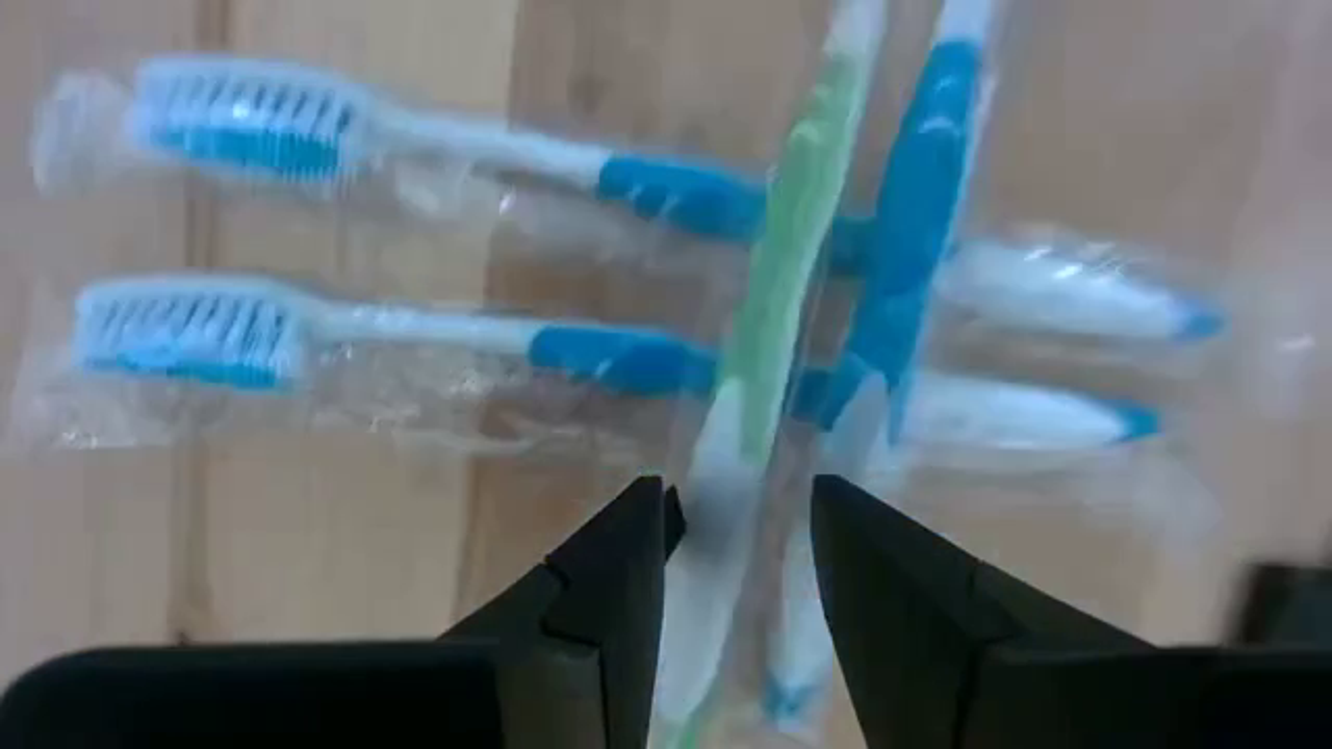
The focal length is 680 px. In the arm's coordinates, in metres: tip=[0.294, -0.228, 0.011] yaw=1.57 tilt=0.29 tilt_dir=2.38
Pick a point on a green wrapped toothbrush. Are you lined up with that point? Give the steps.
Green wrapped toothbrush: pixel (775, 331)
Where the gripper would land: (729, 494)
Offset right in the image ≈ 0.007 m
Offset up in the image ≈ 0.027 m
Image right, in the arm's axes = (cos(yaw), sin(yaw)) = (cos(1.57), sin(1.57)) = (0.001, 1.000)
Image up, in the arm's axes = (-sin(yaw), cos(yaw)) = (-1.000, 0.001)
Move = offset right × image right + offset up × image up = 0.007 × (0.001, 1.000) + 0.027 × (-1.000, 0.001) = (-0.027, 0.007) m
Target = tip + move = (0.294, -0.228) + (-0.027, 0.007) = (0.267, -0.221) m
Distance to move = √((-0.027)² + 0.007²) = 0.028 m
Lined up (within 0.02 m)? 0.028 ≥ 0.02, so no
